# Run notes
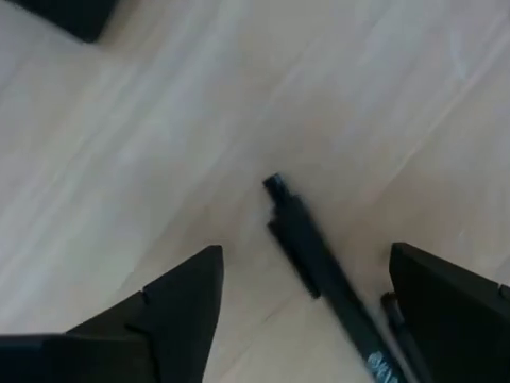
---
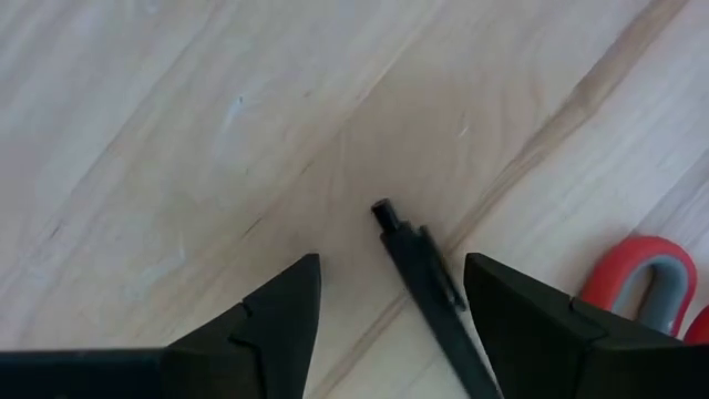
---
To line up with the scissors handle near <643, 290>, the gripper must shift right.
